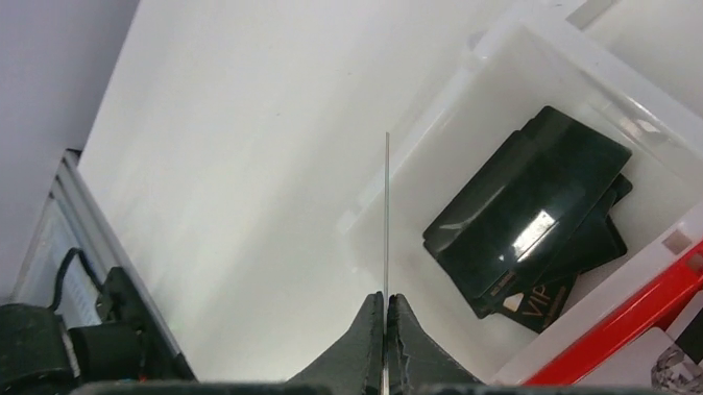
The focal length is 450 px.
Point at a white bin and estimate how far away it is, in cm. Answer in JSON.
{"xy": [535, 67], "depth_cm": 21.5}
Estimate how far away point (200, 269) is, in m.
0.434
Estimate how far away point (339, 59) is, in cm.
34.3
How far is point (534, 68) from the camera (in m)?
0.216
